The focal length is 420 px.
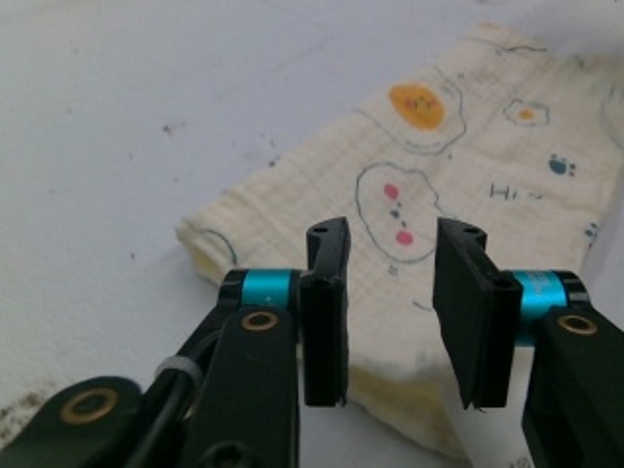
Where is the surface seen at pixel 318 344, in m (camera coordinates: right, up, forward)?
(0.002, -0.021, 0.081)

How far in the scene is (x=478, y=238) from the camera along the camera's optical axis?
94 millimetres

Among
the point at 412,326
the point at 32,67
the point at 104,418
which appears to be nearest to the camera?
the point at 104,418

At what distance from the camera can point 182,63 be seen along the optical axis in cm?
29.0

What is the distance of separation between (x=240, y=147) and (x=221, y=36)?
13.3 cm

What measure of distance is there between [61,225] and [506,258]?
20.0 centimetres

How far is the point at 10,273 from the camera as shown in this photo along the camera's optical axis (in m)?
0.178

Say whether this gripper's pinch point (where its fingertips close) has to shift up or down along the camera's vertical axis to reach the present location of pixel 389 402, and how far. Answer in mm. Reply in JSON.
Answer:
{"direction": "down", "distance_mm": 50}

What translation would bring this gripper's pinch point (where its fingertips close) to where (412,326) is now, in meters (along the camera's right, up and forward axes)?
(0.019, -0.029, 0.051)

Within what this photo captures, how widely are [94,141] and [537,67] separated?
1.018 ft

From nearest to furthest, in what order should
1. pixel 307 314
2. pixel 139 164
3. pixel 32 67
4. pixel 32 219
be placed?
pixel 307 314, pixel 32 219, pixel 139 164, pixel 32 67

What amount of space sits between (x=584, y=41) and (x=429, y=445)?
14.78 inches

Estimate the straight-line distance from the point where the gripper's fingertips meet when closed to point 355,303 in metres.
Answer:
0.063

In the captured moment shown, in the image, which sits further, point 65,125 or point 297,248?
point 65,125

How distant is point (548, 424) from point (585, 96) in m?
0.302

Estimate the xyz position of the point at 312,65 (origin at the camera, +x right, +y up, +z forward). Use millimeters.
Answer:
(1, 118, 298)

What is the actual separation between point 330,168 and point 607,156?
17.4cm

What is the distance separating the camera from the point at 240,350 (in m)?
0.066

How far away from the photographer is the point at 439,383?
0.139 metres

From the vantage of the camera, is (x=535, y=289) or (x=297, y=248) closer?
(x=535, y=289)

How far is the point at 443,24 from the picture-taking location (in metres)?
0.355

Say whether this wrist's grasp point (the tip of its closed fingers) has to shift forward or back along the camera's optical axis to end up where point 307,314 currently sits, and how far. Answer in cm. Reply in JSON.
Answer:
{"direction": "back", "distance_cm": 3.2}

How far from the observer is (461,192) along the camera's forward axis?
0.713ft

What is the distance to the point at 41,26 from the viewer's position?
1.035 ft

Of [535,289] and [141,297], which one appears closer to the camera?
[535,289]

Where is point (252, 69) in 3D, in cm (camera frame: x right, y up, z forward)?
(-3.9, 11.1, 29.0)

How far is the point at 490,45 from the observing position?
13.06 inches
